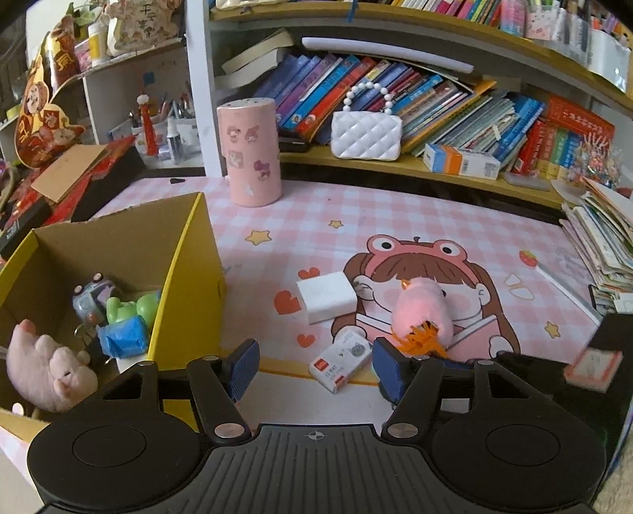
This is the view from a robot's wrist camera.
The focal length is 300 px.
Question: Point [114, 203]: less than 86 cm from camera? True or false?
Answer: true

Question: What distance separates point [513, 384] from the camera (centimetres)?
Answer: about 7.3 cm

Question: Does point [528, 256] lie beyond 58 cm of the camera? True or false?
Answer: false

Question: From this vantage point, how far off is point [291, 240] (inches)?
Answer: about 15.5 in

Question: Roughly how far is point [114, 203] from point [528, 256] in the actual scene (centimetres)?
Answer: about 78.0 cm

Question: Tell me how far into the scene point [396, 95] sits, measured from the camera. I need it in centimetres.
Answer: about 46.2 cm

